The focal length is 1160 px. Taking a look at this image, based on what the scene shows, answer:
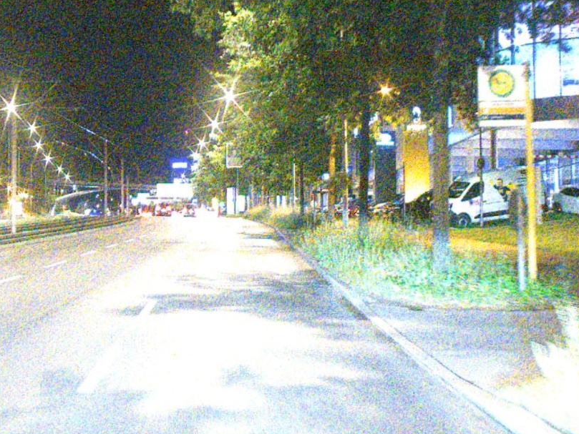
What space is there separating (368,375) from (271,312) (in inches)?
243

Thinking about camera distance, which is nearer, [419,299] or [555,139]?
[419,299]

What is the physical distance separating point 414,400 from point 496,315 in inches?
257

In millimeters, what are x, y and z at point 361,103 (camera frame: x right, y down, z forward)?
(2060, -3085, 33024)

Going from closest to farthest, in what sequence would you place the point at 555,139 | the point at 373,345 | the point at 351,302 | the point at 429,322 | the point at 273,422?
1. the point at 273,422
2. the point at 373,345
3. the point at 429,322
4. the point at 351,302
5. the point at 555,139

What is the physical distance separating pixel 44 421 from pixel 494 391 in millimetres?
3643

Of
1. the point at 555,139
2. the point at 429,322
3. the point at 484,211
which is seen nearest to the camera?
the point at 429,322

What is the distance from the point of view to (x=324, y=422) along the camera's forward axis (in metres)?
8.40

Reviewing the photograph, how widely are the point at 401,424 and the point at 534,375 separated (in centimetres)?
247

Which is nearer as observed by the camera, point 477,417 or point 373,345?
point 477,417

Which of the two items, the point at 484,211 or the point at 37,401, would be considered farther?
the point at 484,211

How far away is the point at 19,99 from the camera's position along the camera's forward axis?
187ft

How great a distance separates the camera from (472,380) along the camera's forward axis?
34.2 feet

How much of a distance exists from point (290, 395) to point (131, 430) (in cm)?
203

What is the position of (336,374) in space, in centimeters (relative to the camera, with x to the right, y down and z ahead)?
(44, 141, 1089)

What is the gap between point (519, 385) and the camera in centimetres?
981

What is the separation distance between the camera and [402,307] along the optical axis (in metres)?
17.5

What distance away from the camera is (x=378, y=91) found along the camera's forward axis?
31.7 metres

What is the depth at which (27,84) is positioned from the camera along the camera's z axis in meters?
56.8

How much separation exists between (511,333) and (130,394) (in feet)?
19.3

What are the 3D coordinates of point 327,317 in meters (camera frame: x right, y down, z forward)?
(0.53, 1.36, 16.42)

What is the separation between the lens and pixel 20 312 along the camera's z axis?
16246mm

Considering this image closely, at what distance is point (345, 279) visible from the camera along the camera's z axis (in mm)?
22324
